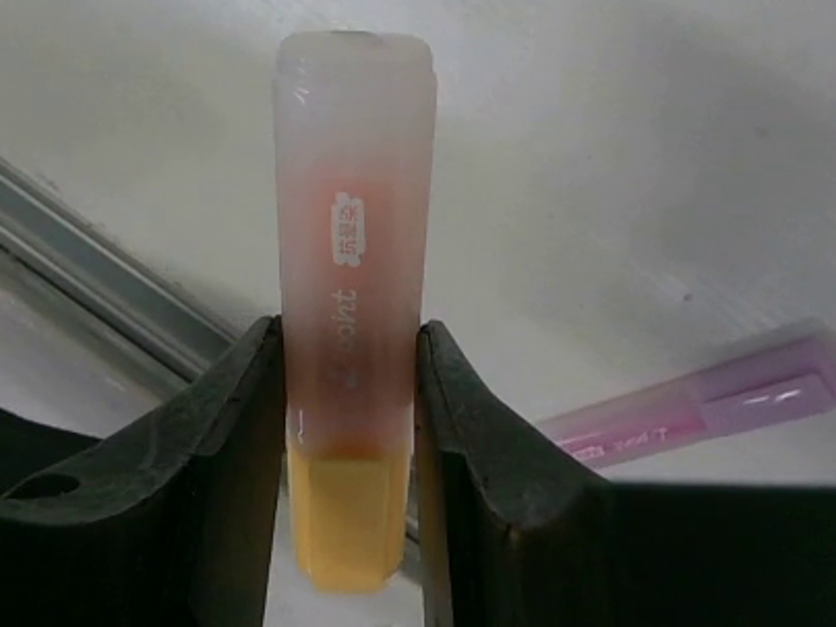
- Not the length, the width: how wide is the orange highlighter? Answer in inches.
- 0.9 inches.
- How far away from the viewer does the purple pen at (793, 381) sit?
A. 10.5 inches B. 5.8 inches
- A
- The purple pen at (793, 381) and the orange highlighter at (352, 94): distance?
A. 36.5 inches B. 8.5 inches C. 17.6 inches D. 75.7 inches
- B
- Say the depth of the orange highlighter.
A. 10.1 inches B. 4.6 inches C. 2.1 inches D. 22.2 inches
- B
